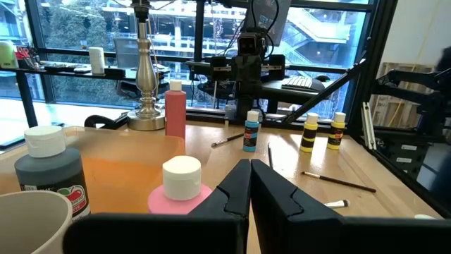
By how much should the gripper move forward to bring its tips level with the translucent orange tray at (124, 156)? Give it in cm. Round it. 34 centimeters
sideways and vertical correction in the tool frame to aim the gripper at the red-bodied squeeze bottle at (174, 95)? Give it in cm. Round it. left by 13 centimeters; down by 5 centimeters
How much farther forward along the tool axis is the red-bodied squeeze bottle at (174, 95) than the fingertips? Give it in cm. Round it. 40 centimeters
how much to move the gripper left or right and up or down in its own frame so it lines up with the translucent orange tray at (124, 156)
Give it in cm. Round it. left by 23 centimeters; down by 16 centimeters
